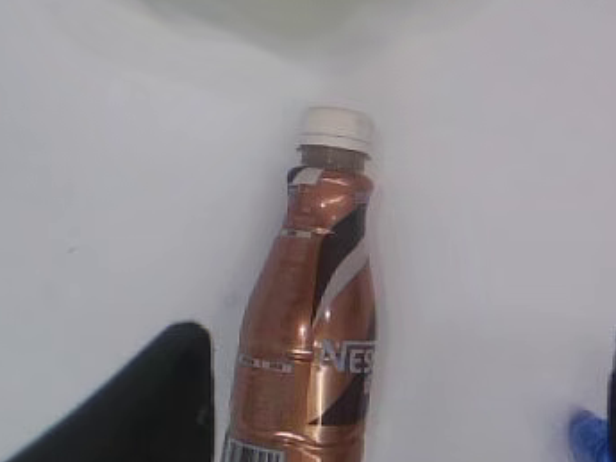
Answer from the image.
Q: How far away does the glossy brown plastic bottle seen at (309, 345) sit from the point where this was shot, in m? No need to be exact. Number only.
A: 0.35
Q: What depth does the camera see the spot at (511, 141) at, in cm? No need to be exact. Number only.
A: 41
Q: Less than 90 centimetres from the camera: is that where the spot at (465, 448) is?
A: Yes
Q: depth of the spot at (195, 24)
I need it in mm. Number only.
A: 411
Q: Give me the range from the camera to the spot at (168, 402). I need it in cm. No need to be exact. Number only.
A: 10
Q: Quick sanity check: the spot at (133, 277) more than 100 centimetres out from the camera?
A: No
